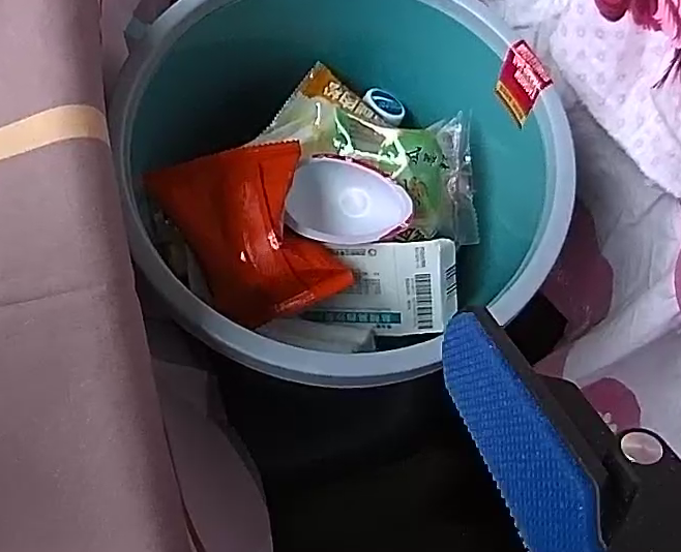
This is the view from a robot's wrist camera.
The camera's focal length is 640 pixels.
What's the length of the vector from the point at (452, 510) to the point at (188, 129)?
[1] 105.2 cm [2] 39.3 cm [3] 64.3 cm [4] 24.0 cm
[2]

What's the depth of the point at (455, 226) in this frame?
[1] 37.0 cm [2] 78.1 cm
[1]

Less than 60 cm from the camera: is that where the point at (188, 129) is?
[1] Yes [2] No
[1]

